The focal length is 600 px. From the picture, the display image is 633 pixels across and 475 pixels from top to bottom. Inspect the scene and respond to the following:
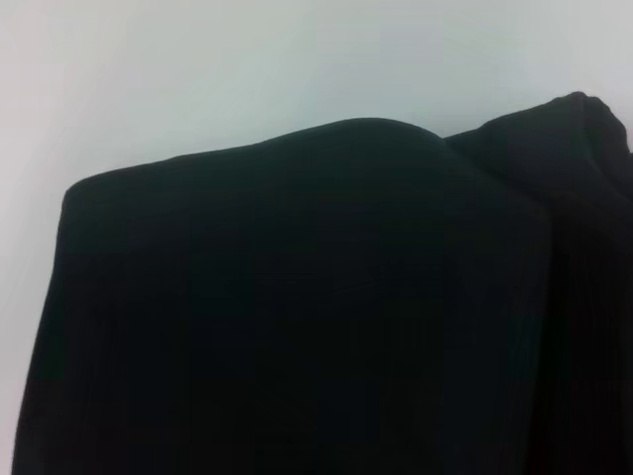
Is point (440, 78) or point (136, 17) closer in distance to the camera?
point (440, 78)

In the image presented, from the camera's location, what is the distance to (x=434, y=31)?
0.285 meters

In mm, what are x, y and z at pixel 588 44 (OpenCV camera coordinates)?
(109, -80, 249)

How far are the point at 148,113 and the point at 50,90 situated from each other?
0.095m

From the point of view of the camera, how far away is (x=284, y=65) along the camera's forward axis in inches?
12.52

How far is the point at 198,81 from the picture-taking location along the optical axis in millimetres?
341

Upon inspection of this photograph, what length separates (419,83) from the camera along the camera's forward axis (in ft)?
0.910

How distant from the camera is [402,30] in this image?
0.963ft

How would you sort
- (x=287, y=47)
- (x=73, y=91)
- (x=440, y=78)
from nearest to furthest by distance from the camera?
(x=440, y=78) → (x=287, y=47) → (x=73, y=91)

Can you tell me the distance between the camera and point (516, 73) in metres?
0.258

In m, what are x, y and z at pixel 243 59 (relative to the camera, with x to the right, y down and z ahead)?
(-0.044, -0.099, 0.333)

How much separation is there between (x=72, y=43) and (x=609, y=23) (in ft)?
1.082

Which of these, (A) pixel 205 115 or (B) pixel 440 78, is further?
(A) pixel 205 115

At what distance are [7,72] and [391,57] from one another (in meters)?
0.292

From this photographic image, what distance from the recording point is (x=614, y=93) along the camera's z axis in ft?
0.775

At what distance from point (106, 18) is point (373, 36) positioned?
0.202 m

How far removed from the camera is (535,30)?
0.262 meters

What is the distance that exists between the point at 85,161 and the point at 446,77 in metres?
0.213

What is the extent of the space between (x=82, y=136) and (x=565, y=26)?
0.890 feet

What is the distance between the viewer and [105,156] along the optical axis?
1.144 feet

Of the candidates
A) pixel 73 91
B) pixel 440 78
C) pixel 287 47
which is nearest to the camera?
pixel 440 78

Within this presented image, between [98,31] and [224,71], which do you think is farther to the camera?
[98,31]

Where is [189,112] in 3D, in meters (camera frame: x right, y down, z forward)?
(-0.074, -0.070, 0.334)
